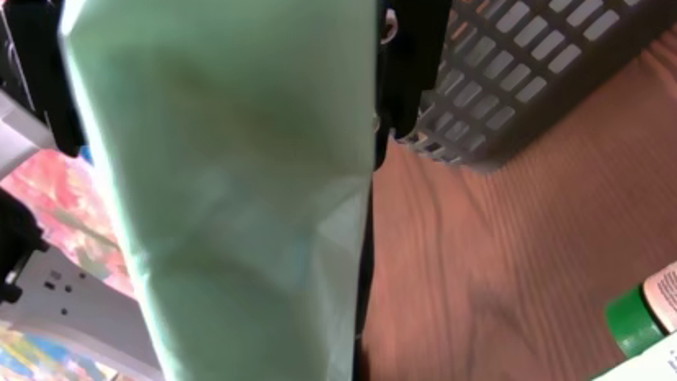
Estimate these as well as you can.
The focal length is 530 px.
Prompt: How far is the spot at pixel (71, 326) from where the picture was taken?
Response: 15.0 inches

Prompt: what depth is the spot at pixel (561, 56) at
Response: 19.3 inches

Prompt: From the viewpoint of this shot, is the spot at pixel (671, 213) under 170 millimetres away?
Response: nope

